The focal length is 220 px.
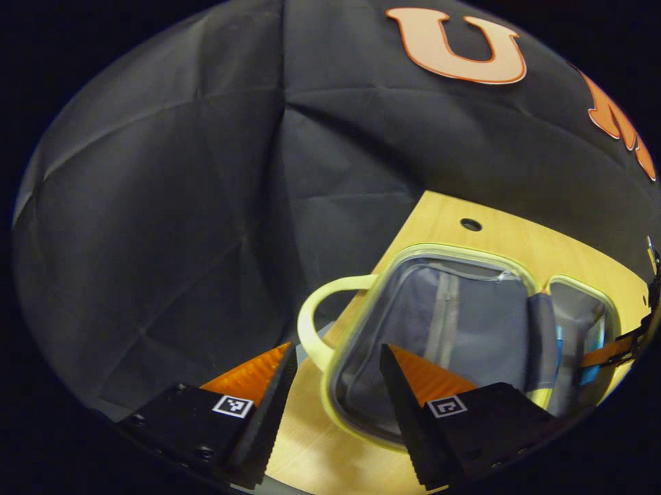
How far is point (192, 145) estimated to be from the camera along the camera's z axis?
37.6cm

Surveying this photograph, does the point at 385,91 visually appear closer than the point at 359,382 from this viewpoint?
No

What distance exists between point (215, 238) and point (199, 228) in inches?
2.35

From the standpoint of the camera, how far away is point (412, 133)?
1.518ft

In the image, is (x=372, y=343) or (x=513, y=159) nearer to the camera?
(x=372, y=343)

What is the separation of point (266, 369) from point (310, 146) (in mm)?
647

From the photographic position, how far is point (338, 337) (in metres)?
0.24

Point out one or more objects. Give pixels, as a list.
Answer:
- bottle (559, 337)
- tube (595, 344)

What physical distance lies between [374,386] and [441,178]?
57.8cm

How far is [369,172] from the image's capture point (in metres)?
0.62

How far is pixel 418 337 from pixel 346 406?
0.423 feet

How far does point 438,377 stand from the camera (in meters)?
0.09

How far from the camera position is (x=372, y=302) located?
250mm

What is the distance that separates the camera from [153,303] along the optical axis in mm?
389

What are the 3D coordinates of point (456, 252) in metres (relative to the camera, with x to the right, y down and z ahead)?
(0.196, 0.008, 0.303)

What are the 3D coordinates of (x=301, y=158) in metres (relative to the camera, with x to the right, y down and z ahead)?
(-0.088, -0.306, 0.615)

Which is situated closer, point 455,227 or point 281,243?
point 455,227

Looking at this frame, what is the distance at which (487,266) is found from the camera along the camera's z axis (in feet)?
0.93
